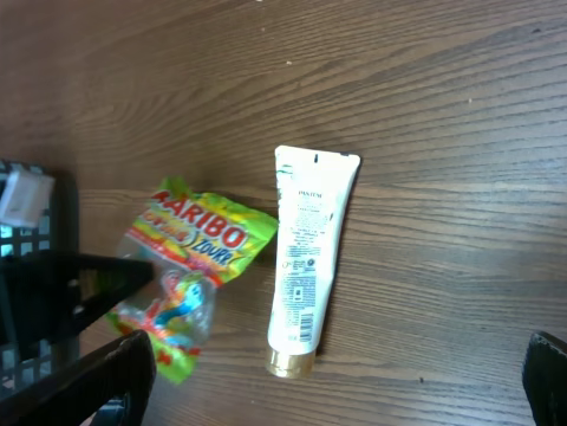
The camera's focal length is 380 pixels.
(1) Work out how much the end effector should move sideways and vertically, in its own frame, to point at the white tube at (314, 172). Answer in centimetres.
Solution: 2.2 cm to the left; 4.2 cm down
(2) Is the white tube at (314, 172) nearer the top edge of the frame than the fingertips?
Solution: Yes
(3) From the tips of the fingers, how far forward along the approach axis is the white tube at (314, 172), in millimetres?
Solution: Approx. 262 mm
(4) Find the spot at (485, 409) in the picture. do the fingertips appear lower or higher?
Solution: Higher
